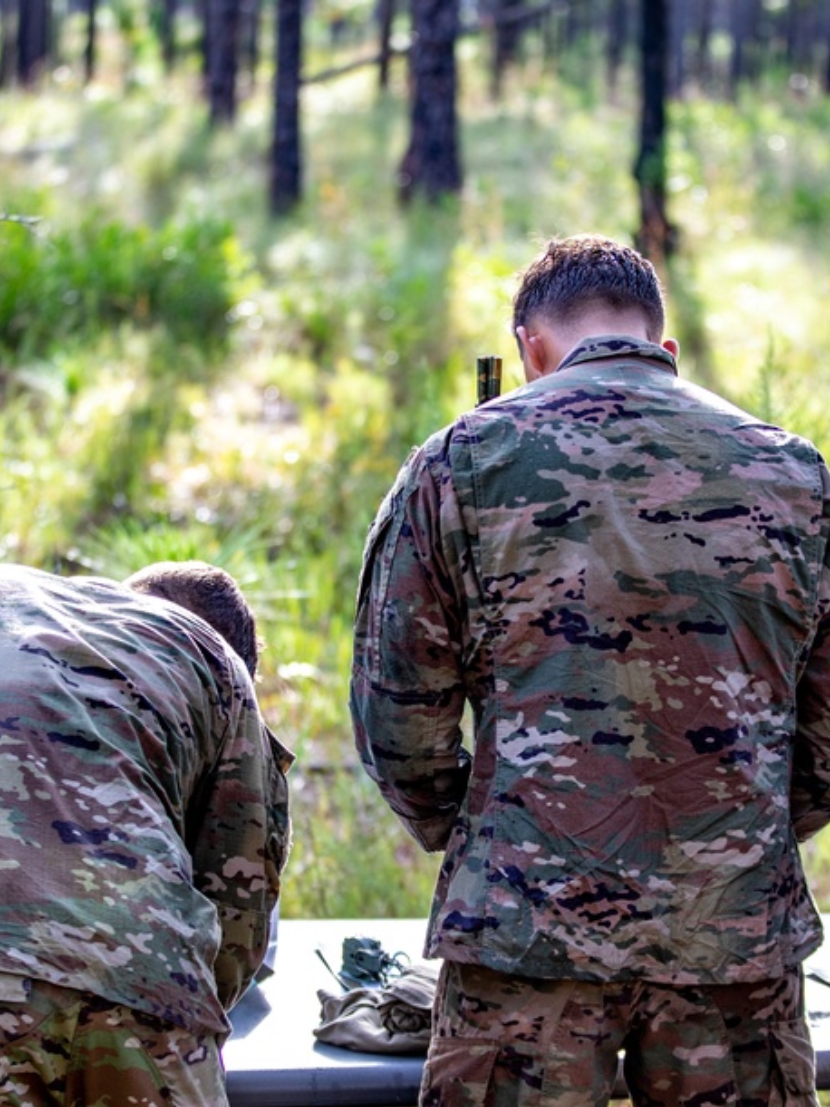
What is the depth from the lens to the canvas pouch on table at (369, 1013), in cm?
358.4
